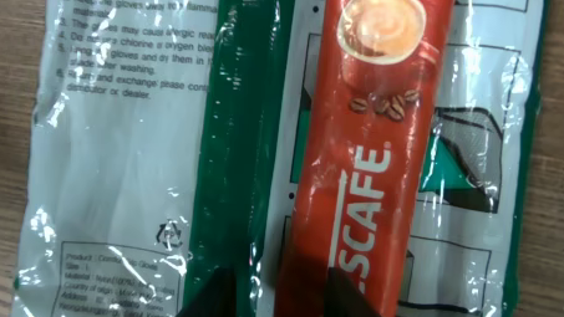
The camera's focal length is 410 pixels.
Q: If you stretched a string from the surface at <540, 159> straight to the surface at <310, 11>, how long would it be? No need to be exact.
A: 3 inches
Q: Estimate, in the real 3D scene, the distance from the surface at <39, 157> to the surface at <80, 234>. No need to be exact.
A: 1 inch
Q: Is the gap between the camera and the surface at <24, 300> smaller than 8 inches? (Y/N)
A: Y
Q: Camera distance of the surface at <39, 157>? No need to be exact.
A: 4 inches
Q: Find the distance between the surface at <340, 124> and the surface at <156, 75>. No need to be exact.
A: 2 inches
